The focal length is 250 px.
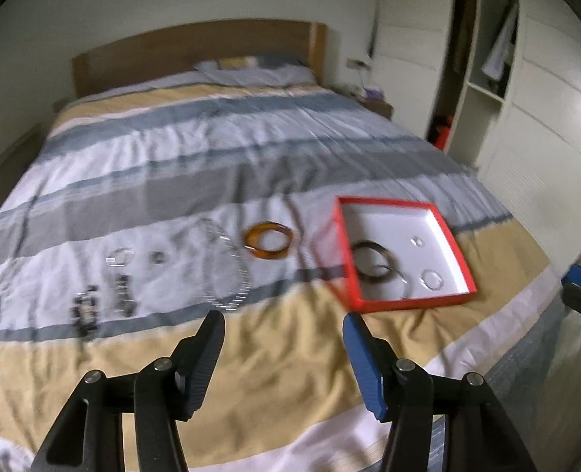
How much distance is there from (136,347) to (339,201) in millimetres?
386

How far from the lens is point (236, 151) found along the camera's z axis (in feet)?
2.01

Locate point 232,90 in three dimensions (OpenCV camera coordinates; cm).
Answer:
(-31.7, -82.4, 121.0)

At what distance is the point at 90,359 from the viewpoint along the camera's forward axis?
8.34 inches

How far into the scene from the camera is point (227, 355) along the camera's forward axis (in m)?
0.25

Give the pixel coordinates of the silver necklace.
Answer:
(223, 267)

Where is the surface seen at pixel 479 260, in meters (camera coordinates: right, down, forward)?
(0.365, 0.041, 0.382)

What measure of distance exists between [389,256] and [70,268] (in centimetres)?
54.2

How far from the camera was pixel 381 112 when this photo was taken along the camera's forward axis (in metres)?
1.71

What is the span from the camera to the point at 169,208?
427 millimetres

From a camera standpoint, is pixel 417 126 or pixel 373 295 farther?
pixel 417 126

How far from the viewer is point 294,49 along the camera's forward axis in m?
1.47

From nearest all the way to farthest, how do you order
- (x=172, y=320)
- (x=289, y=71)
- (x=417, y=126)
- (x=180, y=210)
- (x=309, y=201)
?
(x=172, y=320) → (x=180, y=210) → (x=309, y=201) → (x=289, y=71) → (x=417, y=126)

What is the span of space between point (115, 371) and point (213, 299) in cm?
16.3

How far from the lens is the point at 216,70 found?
51.83 inches

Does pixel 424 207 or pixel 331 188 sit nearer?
pixel 424 207

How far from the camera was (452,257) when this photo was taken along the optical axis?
0.37 m

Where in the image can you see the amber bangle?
(268,240)

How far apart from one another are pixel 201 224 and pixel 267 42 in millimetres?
1668
